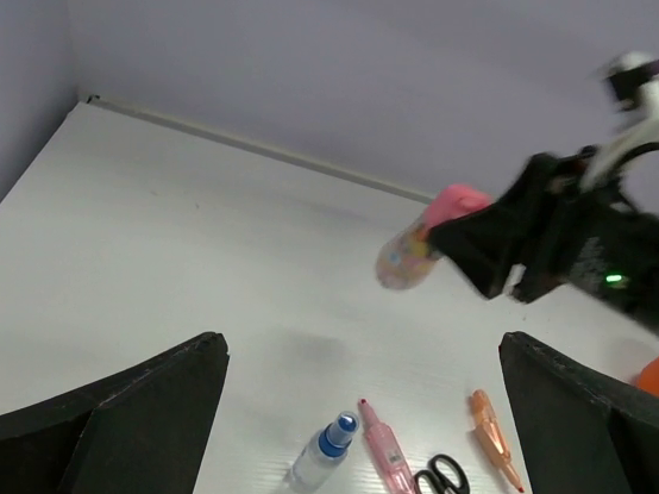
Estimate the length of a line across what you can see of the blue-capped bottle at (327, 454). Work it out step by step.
Real size ~ 2.9 cm
Edge pixels: (311, 439), (338, 464)
Size in pixels = sqrt((338 - 311)**2 + (464 - 439)**2) = 37 px
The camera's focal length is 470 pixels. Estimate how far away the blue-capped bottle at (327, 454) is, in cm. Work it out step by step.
Distance = focal length * real size / size in pixels = 470 * 2.9 / 37 = 36.8 cm
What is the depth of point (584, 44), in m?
0.606
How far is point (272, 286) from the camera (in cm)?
53.6
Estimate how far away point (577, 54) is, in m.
0.616
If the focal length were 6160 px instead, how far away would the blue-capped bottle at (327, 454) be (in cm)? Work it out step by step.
Distance = focal length * real size / size in pixels = 6160 * 2.9 / 37 = 482.8 cm
